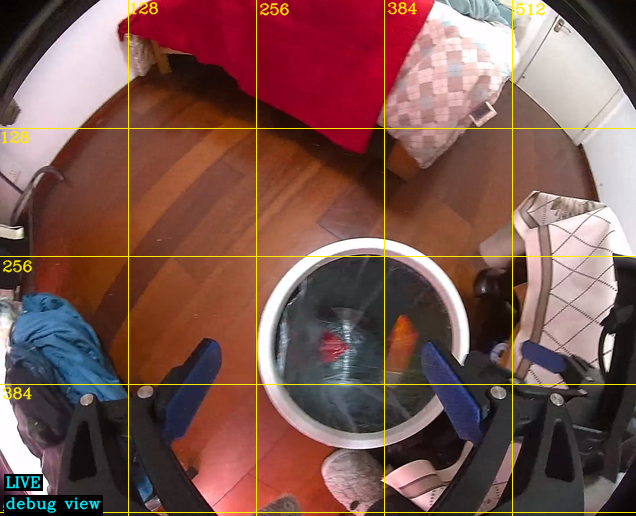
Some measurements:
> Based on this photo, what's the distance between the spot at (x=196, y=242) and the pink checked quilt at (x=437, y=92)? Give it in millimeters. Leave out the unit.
625
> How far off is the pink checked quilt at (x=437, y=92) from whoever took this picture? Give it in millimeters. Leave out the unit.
304
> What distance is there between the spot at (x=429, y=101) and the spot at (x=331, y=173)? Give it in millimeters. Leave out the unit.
349
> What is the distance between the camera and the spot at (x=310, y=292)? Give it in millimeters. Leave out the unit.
327
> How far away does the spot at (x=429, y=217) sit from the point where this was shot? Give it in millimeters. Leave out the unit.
615
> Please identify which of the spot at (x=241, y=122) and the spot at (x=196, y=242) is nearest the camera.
spot at (x=196, y=242)
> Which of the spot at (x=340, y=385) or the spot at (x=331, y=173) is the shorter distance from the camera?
spot at (x=340, y=385)
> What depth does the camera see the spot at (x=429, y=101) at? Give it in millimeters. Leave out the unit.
328
